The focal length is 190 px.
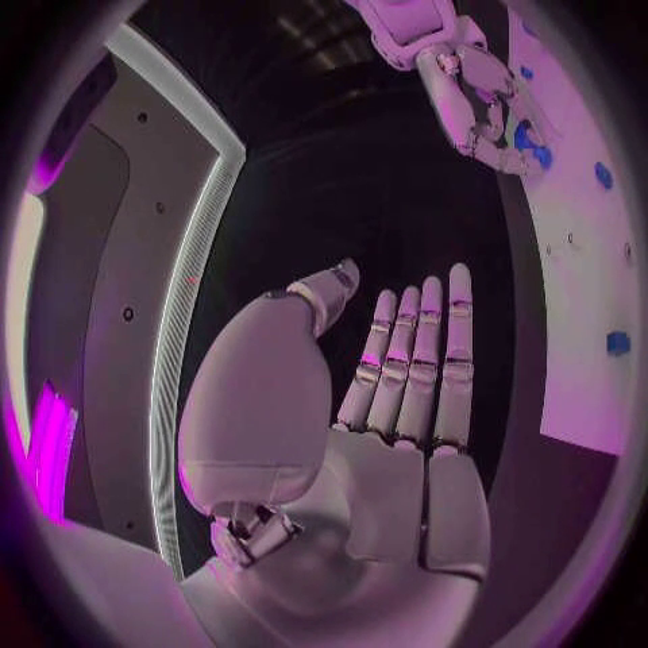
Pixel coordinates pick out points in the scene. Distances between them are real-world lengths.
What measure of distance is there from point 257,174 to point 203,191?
41.1cm

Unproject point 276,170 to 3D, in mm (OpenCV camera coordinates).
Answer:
(-326, -804, 1017)

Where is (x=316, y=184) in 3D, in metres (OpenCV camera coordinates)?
(-0.047, -0.570, 0.832)

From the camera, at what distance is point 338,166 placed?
80.2 centimetres

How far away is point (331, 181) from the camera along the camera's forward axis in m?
0.793

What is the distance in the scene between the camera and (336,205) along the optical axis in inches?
29.34

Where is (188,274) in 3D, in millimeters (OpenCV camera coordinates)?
(-911, -261, 996)

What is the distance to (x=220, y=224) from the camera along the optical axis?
3.715 ft

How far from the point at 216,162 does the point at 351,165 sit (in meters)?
1.067

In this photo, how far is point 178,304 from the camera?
0.956 metres

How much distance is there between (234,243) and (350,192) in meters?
0.715

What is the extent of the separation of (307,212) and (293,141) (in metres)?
0.676

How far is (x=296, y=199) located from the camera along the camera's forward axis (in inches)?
33.89

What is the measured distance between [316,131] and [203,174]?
844 mm

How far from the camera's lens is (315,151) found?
0.910 metres

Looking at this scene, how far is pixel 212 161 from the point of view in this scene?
3.340 ft

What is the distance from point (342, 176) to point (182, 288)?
110.1 cm

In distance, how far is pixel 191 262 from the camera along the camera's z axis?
1.004 meters
